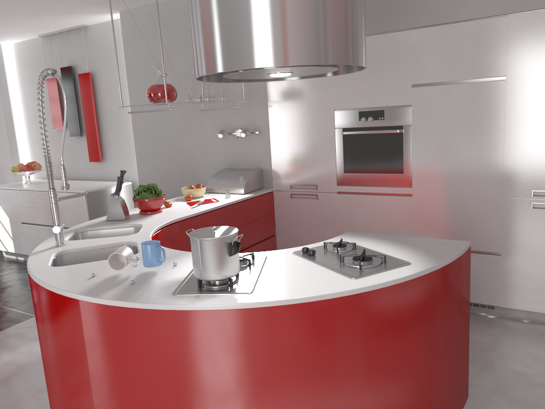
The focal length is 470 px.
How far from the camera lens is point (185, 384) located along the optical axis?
1.69 meters

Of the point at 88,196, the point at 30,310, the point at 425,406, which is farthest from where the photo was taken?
the point at 88,196

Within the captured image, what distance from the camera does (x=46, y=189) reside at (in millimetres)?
5034

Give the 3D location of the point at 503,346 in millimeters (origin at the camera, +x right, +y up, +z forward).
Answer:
(1444, -886, 2948)

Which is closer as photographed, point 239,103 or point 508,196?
point 508,196

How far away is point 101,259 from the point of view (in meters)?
2.53

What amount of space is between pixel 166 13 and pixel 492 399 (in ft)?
13.0

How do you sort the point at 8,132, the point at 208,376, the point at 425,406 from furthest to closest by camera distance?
the point at 8,132 → the point at 425,406 → the point at 208,376

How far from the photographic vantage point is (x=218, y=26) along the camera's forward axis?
153cm

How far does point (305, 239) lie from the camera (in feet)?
13.2

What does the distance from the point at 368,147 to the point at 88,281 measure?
2.34 m

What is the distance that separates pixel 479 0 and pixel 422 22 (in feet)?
1.20

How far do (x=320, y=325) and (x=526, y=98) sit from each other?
2.24 meters

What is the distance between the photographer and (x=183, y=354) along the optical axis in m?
1.67

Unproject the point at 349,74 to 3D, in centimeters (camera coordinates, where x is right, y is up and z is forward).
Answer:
(58, 98, 355)

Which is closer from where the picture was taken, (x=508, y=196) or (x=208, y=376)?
(x=208, y=376)

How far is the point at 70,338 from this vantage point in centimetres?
188

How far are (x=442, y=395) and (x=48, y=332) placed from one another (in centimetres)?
170

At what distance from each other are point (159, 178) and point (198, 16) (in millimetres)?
3335

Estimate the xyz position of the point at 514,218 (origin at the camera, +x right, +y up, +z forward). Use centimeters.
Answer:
(161, -9, 315)

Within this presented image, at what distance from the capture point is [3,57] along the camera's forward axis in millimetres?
6115

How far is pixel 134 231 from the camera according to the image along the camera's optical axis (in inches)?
118

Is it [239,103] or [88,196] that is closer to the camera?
[239,103]
